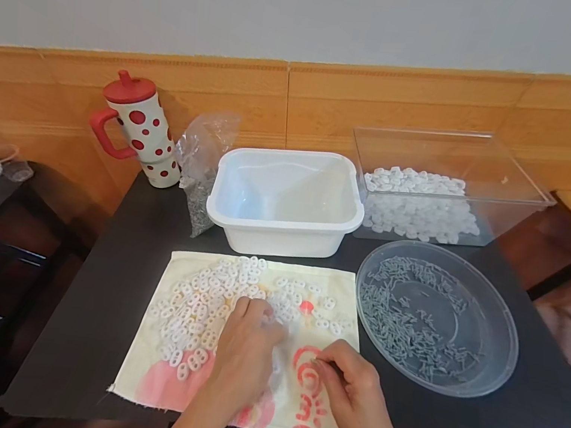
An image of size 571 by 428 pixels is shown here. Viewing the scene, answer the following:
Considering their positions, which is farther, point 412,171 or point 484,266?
point 484,266

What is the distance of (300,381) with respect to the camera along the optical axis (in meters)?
0.36

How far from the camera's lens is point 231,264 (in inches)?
18.75

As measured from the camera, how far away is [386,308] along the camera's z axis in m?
0.44

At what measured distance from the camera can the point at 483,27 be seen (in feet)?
2.65

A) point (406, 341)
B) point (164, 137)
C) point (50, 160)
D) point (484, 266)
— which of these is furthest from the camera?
point (484, 266)

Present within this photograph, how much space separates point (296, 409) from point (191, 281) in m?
0.25

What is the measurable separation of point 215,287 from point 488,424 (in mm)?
1160

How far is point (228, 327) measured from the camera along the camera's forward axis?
35.9 cm

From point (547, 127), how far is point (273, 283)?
657 millimetres

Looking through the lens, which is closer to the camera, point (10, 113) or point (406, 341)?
point (406, 341)

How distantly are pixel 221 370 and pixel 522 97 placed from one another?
710mm

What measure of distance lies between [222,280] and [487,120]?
0.63 meters

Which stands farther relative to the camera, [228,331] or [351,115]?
[351,115]

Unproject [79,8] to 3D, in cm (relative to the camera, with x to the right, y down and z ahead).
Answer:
(-62.5, -62.5, 79.3)

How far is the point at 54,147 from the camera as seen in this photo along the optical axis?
699 mm

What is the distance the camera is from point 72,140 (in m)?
0.68

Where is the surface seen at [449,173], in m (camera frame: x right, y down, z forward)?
(0.403, -0.101, 0.644)

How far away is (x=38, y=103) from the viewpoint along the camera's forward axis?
1.842 ft

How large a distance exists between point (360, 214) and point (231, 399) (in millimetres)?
301

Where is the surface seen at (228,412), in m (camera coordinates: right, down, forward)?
(-0.065, 0.227, 0.299)

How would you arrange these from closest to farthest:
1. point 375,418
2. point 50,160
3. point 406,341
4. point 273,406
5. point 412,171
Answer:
1. point 375,418
2. point 273,406
3. point 406,341
4. point 412,171
5. point 50,160

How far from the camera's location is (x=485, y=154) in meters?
0.58
